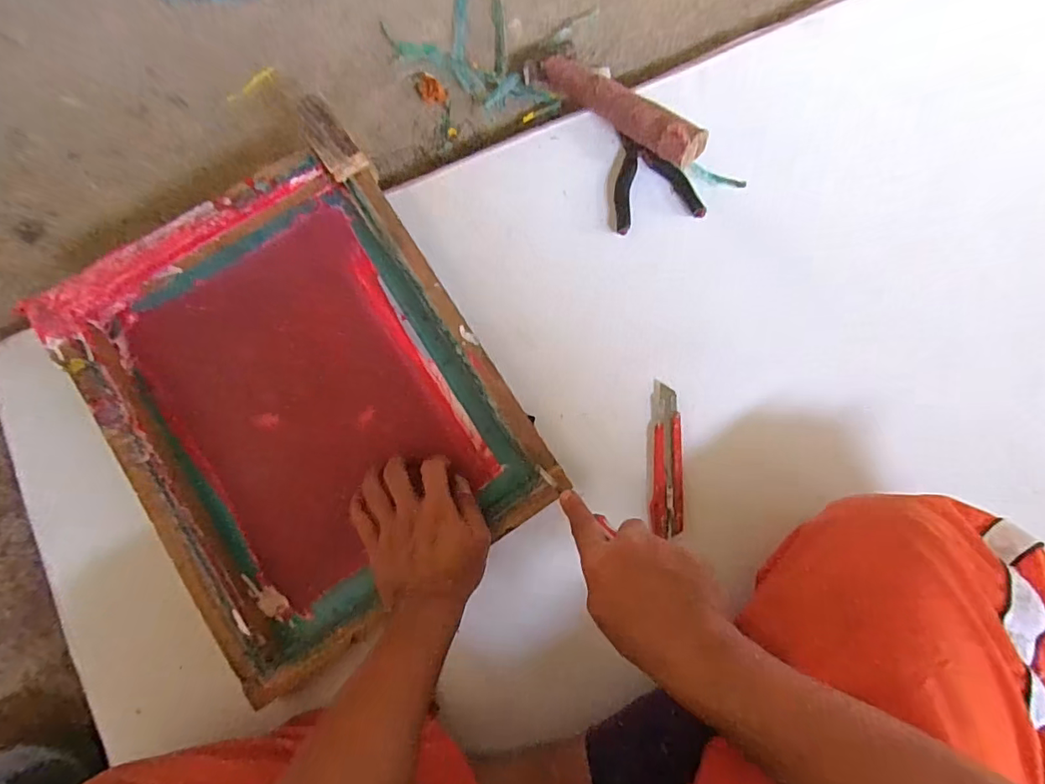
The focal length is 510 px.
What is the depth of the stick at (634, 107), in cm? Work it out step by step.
Edge pixels: (542, 66), (701, 154)
Real size parallel to the image plane ≈ 20.3 cm
Apparent size = sqrt((701 - 542)^2 + (154 - 66)^2) = 182 px
Depth = focal length * real size / apparent size = 510 * 20.3 / 182 = 56.9 cm
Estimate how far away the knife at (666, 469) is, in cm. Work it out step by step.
Edge pixels: (666, 385), (666, 538)
Real size parallel to the image plane ≈ 16.1 cm
Apparent size = 538 - 385 = 153 px
Depth = focal length * real size / apparent size = 510 * 16.1 / 153 = 53.7 cm
